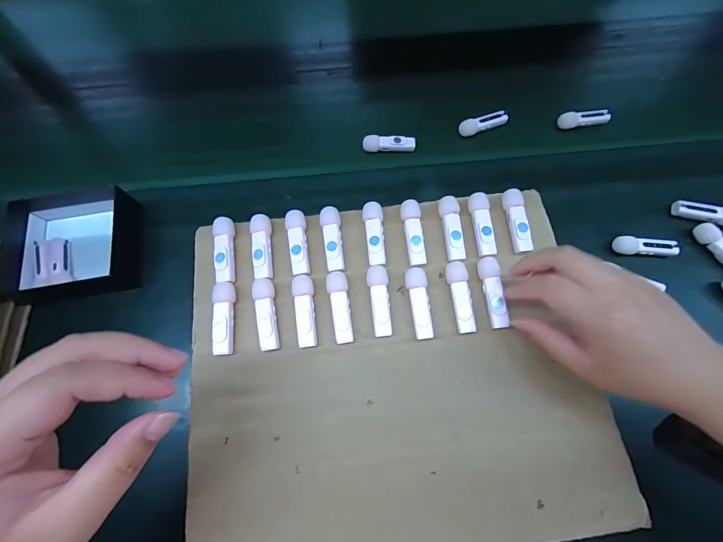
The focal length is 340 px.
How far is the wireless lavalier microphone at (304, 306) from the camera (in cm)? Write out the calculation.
Edges: (300, 275), (309, 347)
Actual size across the view ≈ 6.6 cm
Size in pixels = √((309 - 300)² + (347 - 275)²) = 73 px
Depth = focal length × actual size / size in pixels = 340 × 6.6 / 73 = 30.7 cm
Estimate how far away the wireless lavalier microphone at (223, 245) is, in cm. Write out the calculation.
Edges: (223, 216), (224, 281)
Actual size across the view ≈ 6.2 cm
Size in pixels = √((224 - 223)² + (281 - 216)²) = 65 px
Depth = focal length × actual size / size in pixels = 340 × 6.2 / 65 = 32.4 cm
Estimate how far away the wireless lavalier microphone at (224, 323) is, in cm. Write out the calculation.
Edges: (224, 281), (224, 355)
Actual size across the view ≈ 6.6 cm
Size in pixels = 355 - 281 = 74 px
Depth = focal length × actual size / size in pixels = 340 × 6.6 / 74 = 30.3 cm
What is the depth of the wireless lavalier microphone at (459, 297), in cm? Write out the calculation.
Edges: (454, 261), (466, 333)
Actual size across the view ≈ 6.7 cm
Size in pixels = √((466 - 454)² + (333 - 261)²) = 73 px
Depth = focal length × actual size / size in pixels = 340 × 6.7 / 73 = 31.2 cm
